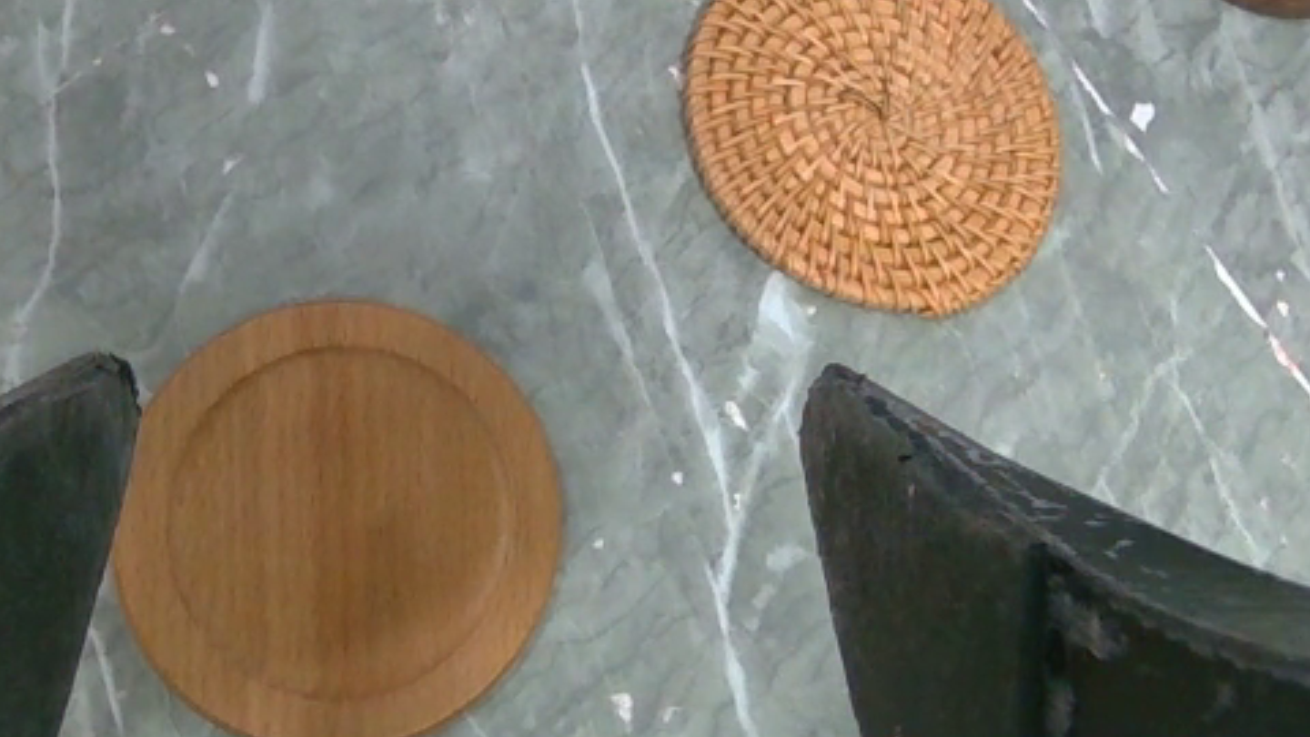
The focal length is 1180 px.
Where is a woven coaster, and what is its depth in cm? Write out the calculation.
Pixel: (871, 121)
Opposite edges: (686, 94), (1058, 155)
Apparent size = √((1058 - 686)² + (155 - 94)²) = 377 px
Physical size ≈ 9.8 cm
Depth = focal length · physical size / apparent size = 1180 · 9.8 / 377 = 30.7 cm
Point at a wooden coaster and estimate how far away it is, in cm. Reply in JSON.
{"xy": [339, 525], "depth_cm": 23.8}
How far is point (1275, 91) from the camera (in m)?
0.32
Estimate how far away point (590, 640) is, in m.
0.25
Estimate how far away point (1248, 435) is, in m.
0.29
